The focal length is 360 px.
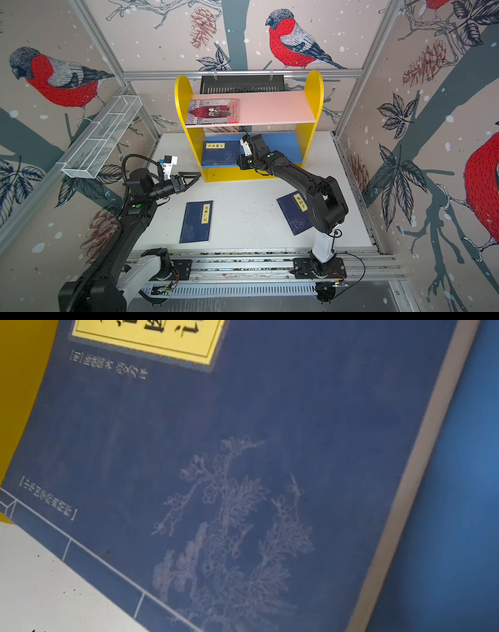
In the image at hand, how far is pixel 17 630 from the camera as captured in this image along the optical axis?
42.4 cm

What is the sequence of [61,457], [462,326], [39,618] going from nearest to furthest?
[462,326]
[61,457]
[39,618]

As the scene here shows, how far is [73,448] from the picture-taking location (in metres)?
0.172

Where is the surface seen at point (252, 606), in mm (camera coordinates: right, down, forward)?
(1, 35, 102)

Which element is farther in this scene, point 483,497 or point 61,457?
point 61,457

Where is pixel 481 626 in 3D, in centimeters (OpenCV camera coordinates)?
(6.2, 3.8, 8.7)

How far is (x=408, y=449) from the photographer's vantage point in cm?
9.0

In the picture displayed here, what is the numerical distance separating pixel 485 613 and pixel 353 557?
0.040 meters

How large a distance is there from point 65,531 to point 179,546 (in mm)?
64

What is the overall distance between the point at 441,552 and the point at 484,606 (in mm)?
18

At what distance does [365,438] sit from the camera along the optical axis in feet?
0.317

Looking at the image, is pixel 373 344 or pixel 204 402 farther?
pixel 204 402

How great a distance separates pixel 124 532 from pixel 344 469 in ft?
0.281

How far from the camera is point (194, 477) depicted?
0.128m

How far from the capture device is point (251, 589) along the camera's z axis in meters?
0.104

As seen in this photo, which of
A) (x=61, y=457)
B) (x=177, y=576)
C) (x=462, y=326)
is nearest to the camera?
(x=462, y=326)

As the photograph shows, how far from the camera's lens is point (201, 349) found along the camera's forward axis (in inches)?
5.57

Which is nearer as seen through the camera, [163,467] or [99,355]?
[163,467]

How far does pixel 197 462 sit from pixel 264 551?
0.041 metres

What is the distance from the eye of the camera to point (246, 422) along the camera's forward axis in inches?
4.76

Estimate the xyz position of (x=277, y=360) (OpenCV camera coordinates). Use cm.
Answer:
(1.0, -3.4, 12.0)

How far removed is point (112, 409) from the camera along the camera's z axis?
0.536 feet
